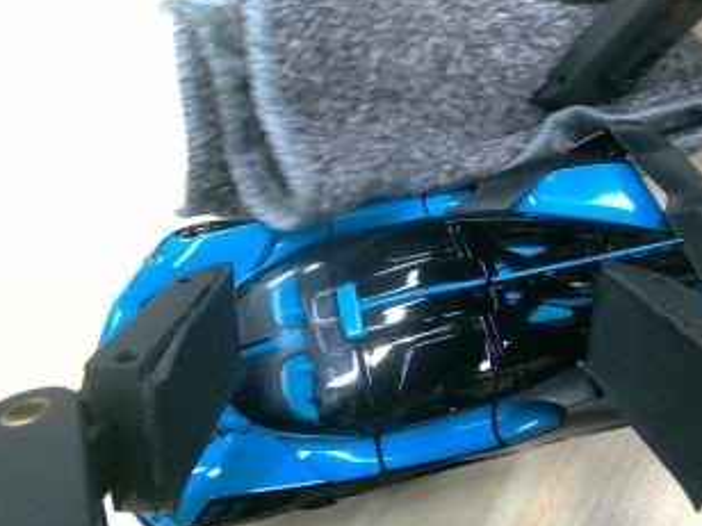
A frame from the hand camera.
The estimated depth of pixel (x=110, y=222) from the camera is 5.9 inches.
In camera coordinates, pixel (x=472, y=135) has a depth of 5.1 inches.
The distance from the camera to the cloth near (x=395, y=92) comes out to 4.7 inches.
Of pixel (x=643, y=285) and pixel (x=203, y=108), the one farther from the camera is pixel (x=203, y=108).
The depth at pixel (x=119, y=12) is 7.4 inches.
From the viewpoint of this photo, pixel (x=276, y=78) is 4.2 inches away.
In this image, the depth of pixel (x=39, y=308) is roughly 5.4 inches.
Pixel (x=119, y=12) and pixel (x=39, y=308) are 4.7 inches apart.
